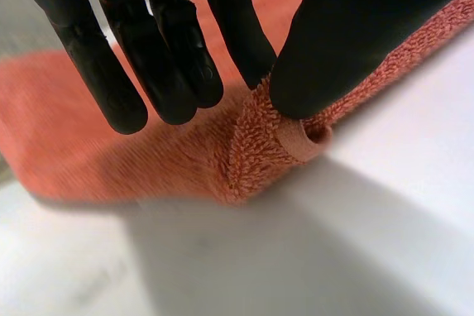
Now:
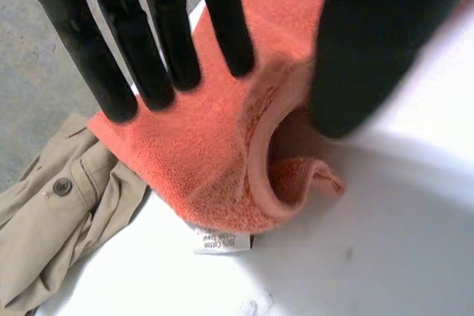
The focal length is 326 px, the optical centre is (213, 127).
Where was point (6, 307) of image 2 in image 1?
out of view
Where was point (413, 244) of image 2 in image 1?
[259, 242]
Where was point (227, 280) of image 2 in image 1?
[90, 246]
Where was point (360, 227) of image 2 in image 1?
[222, 219]
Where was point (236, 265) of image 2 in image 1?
[103, 235]
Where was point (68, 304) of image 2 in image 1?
out of view
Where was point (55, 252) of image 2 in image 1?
out of view
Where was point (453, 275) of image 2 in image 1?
[279, 273]
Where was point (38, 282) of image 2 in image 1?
out of view
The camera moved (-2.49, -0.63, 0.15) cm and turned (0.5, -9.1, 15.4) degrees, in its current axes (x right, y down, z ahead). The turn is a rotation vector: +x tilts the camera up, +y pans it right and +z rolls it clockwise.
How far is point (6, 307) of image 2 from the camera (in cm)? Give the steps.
Match in image 1: out of view, so can't triangulate
Estimated depth ≈ 25.0 cm
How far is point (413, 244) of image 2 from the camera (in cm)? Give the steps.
Match in image 1: (259, 242)
Lens distortion: small
Corrected for the turn = (259, 242) rotated by (-0.5, 9.1, -15.4) degrees = (344, 226)
Shift in x = 344 - 413 = -69 px
Pixels from centre = 344 - 213 = 131 px
Depth = (focal length * move right - pixels from centre * move ahead) / shift = (326 * (-2.49) - 131 * 0.15) / (-69) = (-811.74 - 19.65) / (-69) = -831.39 / (-69) = 12.0 cm
